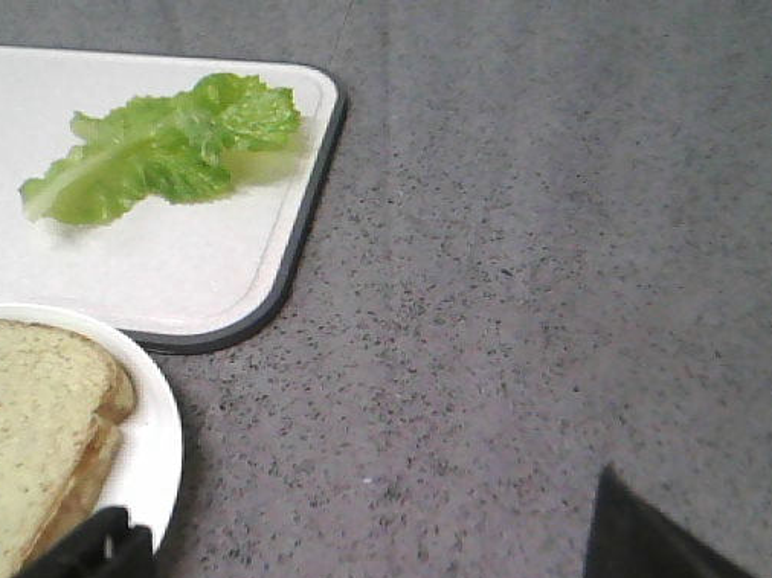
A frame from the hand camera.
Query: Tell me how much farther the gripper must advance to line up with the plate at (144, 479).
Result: 14.7cm or so.
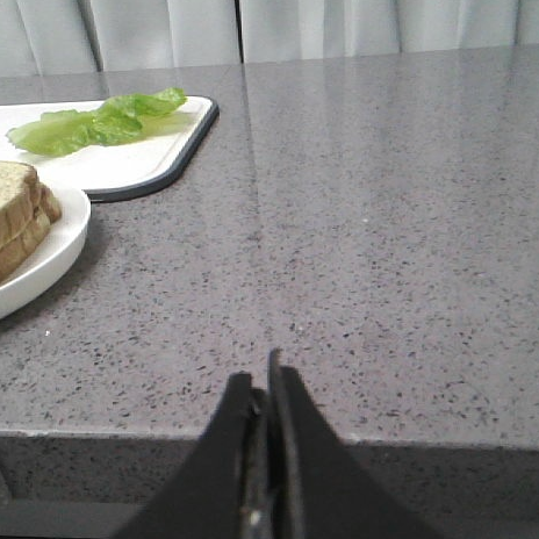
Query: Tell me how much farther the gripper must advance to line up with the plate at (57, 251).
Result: 16.9cm or so.
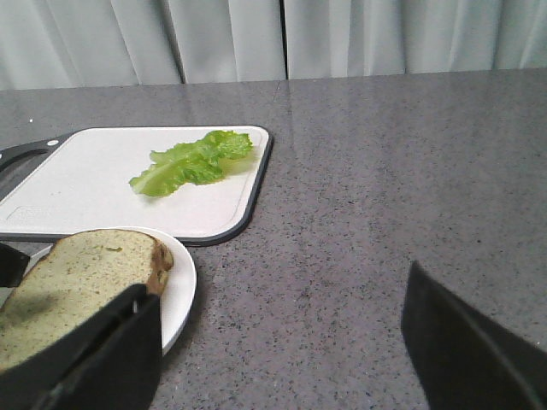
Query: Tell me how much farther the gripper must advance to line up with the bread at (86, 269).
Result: 20.5cm or so.
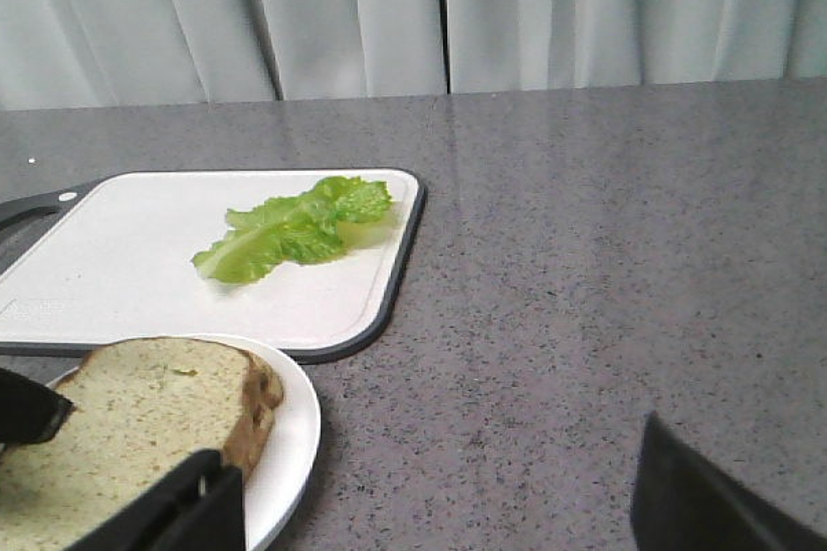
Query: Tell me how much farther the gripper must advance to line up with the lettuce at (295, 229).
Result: 39.3cm or so.
